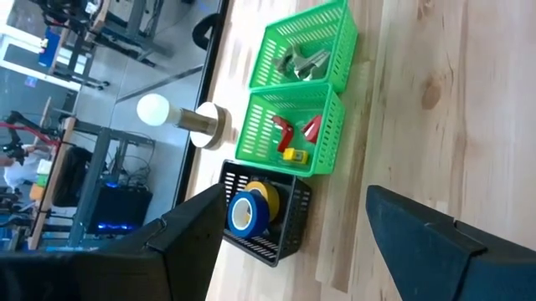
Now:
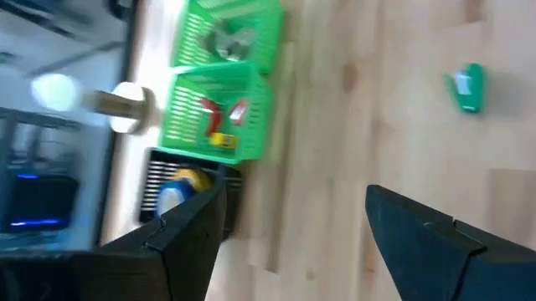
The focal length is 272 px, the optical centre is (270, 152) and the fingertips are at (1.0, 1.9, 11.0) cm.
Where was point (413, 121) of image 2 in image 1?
[507, 137]
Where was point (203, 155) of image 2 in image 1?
[276, 168]
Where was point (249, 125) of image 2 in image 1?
[323, 141]
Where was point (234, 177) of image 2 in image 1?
[303, 191]
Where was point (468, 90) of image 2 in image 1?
out of view
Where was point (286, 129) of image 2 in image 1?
[360, 145]
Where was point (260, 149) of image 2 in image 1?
[333, 164]
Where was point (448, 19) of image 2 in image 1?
out of view
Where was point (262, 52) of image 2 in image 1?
[336, 71]
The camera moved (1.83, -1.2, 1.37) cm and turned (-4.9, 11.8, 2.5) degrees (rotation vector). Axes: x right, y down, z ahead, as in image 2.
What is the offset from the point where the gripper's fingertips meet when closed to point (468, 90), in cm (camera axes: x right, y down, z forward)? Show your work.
Match in image 1: out of view, so can't triangulate
Depth ≈ 21.7 cm
Right of the camera ≈ 16.1 cm
Down from the camera ≈ -5.0 cm
From the fingertips = (right, down, depth) - fingertips = (16.1, -5.0, 21.7) - (1.0, 1.9, 11.0) = (15.1, -6.9, 10.7) cm
If I closed now, would that point be between the fingertips? no
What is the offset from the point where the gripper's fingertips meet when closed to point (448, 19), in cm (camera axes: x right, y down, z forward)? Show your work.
Match in image 1: out of view, so can't triangulate
Depth ≈ 24.6 cm
Right of the camera ≈ 16.4 cm
Down from the camera ≈ -12.2 cm
From the fingertips = (right, down, depth) - fingertips = (16.4, -12.2, 24.6) - (1.0, 1.9, 11.0) = (15.4, -14.1, 13.6) cm
If I closed now, would that point be between the fingertips? no
